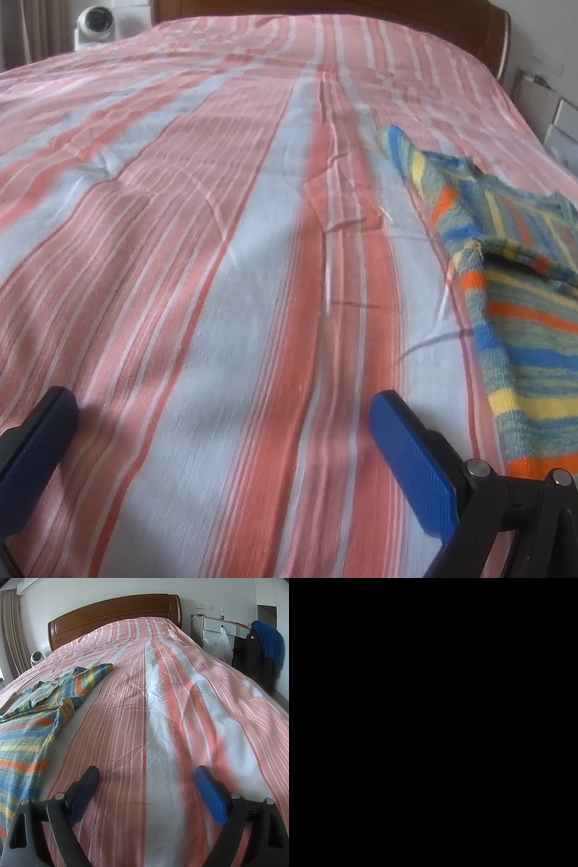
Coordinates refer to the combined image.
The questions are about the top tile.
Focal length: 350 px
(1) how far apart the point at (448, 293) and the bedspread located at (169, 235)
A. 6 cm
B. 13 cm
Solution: B.
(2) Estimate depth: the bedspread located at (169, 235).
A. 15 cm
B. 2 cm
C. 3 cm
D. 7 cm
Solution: A.
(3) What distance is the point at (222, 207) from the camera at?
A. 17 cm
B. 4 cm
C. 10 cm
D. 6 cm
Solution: A.
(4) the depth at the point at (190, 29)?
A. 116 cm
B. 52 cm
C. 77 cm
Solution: A.
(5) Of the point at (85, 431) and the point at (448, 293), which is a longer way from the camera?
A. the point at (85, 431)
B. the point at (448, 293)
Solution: B.
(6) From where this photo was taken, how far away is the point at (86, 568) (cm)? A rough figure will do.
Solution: 5 cm
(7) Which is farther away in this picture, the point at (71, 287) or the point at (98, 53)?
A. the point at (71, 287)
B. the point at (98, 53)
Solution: B.
